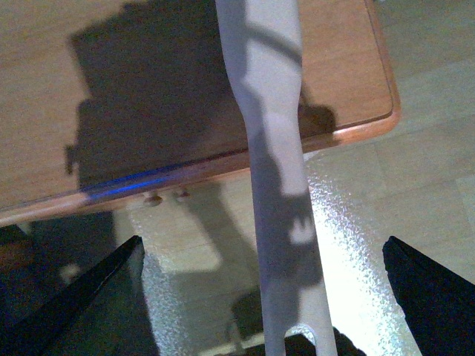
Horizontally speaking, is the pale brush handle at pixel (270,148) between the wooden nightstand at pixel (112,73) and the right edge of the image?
yes
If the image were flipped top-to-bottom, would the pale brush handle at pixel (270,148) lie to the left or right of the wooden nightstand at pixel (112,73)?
right
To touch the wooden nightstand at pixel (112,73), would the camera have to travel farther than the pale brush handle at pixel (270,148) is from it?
yes
